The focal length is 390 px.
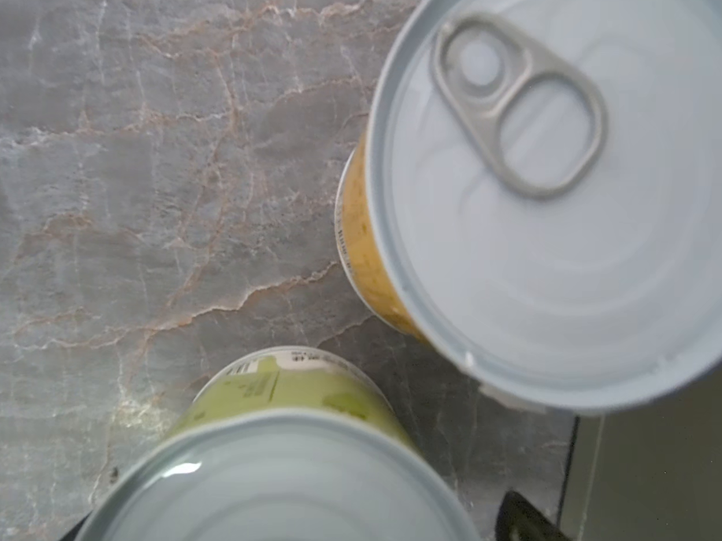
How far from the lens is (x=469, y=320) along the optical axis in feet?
0.222

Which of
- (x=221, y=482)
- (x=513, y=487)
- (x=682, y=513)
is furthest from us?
(x=513, y=487)

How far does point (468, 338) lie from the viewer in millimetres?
68

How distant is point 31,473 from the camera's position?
10.7cm

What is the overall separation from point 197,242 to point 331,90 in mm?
61

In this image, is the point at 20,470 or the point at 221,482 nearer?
the point at 221,482

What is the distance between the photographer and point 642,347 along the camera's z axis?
72 mm

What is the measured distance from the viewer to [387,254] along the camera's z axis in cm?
6.5

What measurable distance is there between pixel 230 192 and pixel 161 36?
0.161 feet

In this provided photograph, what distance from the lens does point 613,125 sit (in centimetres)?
7.2

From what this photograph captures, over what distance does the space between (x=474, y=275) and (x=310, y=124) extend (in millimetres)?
78

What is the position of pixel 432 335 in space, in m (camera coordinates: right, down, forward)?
(0.011, 0.010, 0.066)

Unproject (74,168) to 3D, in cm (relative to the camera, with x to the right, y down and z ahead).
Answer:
(-8.8, -2.9, 11.0)

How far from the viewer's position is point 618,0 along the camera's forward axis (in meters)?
0.073

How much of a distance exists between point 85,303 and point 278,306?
0.060 meters

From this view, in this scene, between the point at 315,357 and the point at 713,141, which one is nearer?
the point at 713,141

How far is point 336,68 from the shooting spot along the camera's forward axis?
0.124 m

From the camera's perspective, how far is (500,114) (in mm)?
68

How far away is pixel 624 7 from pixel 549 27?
1.3cm

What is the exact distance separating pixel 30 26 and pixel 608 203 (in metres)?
0.157

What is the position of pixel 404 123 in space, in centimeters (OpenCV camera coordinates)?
(0.7, -2.3, 6.6)

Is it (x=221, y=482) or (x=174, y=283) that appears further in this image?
(x=174, y=283)

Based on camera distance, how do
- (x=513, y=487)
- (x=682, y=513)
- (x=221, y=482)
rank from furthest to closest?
1. (x=513, y=487)
2. (x=682, y=513)
3. (x=221, y=482)
